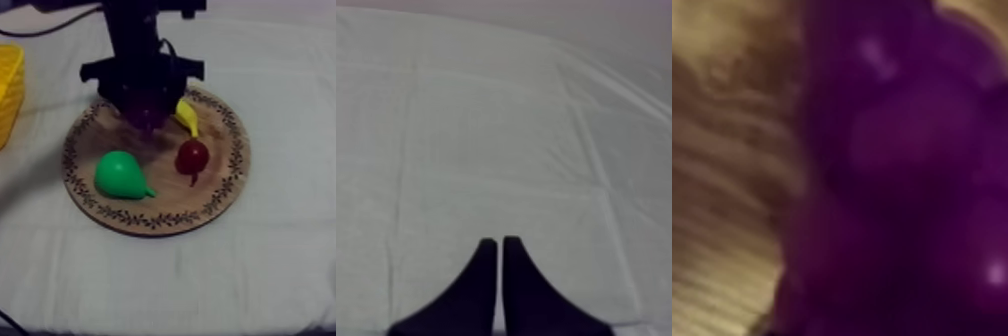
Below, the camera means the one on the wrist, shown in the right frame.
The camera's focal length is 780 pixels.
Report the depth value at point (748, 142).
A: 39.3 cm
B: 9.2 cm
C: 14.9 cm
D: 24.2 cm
D
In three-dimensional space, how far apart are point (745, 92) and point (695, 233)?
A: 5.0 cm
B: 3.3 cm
A
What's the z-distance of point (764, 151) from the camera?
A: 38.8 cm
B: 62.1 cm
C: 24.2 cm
C
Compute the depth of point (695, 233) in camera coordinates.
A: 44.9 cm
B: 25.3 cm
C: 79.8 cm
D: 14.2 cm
B
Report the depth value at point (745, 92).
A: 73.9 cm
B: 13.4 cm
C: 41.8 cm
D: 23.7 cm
D
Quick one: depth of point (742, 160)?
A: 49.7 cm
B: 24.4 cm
B
